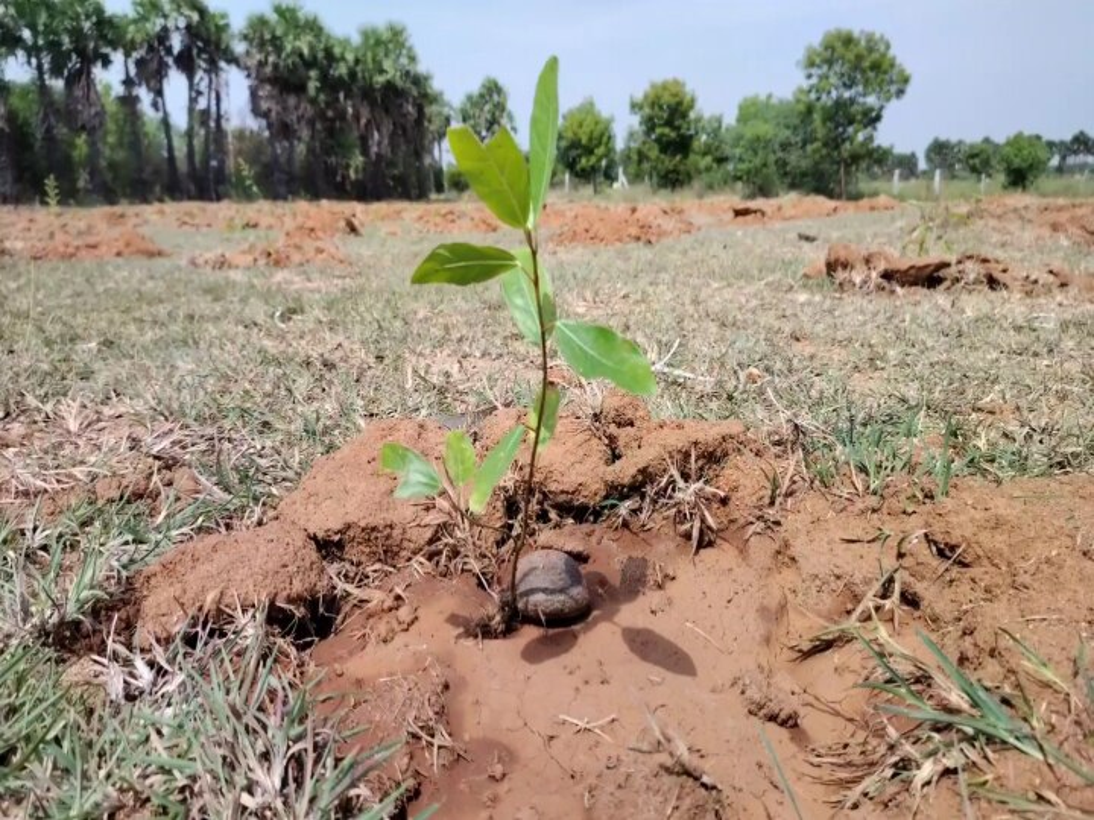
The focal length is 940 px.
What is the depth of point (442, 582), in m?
0.839
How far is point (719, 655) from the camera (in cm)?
77.4
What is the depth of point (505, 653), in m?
0.772
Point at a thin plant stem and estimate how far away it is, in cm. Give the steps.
Position in the image: (534, 432)
Endpoints: (515, 617), (531, 231)
Apparent span = √((531 − 515)² + (617 − 231)²) = 386 px
Real span ≈ 31.2 cm
Distance = focal length × real span ÷ apparent span = 940 × 31.2 ÷ 386 = 76.0 cm
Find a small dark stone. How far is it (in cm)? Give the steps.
Position in the image: (550, 588)
Endpoints: (524, 556), (575, 617)
Apparent span = √((575 − 524)² + (617 − 556)²) = 80 px
Real span ≈ 6.6 cm
Distance = focal length × real span ÷ apparent span = 940 × 6.6 ÷ 80 = 77.5 cm
